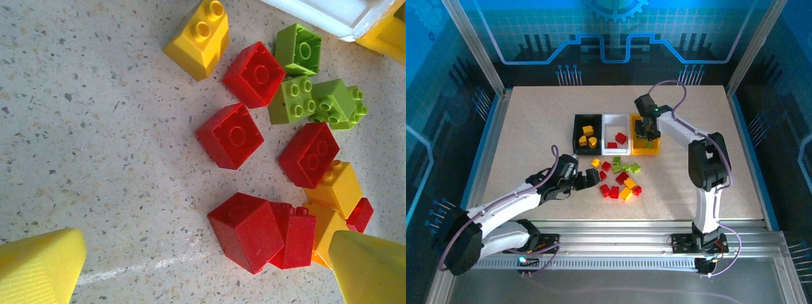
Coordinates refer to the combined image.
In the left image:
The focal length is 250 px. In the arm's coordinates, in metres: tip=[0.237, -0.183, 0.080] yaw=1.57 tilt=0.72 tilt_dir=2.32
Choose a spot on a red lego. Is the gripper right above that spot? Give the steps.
Red lego: at (247, 231)
Spot straight below the gripper: (146, 206)
Offset right in the image ≈ 0.054 m
Offset up in the image ≈ -0.016 m
Image right, in the arm's axes = (cos(yaw), sin(yaw)) = (cos(1.57), sin(1.57)) = (0.001, 1.000)
Image up, in the arm's axes = (-sin(yaw), cos(yaw)) = (-1.000, 0.001)
Move = offset right × image right + offset up × image up = 0.054 × (0.001, 1.000) + (-0.016) × (-1.000, 0.001) = (0.016, 0.054) m
Target = tip + move = (0.237, -0.183) + (0.016, 0.054) = (0.253, -0.129) m
Distance to move = √(0.016² + 0.054²) = 0.056 m
Lined up (within 0.02 m)? 0.056 ≥ 0.02, so no
